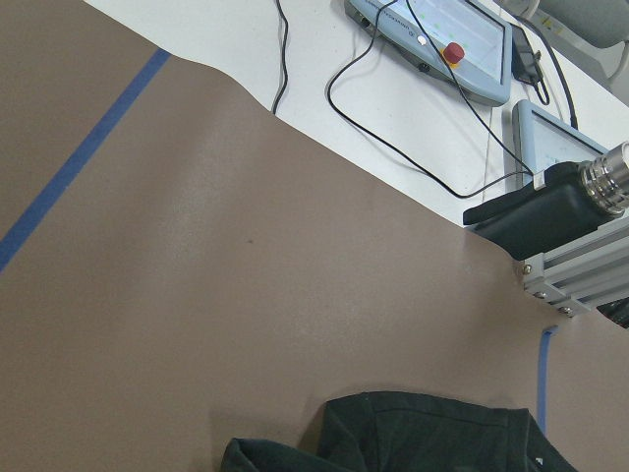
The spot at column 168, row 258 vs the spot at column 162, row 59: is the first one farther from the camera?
no
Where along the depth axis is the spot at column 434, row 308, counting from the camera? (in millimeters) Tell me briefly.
Roughly 373mm from the viewpoint.
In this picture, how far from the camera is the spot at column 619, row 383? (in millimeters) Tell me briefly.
439mm from the camera.
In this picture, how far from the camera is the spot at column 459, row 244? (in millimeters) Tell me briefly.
It's roughly 416mm from the lens.
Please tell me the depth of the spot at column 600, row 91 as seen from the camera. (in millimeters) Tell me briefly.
964mm, roughly.
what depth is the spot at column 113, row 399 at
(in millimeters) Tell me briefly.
That's 244mm.
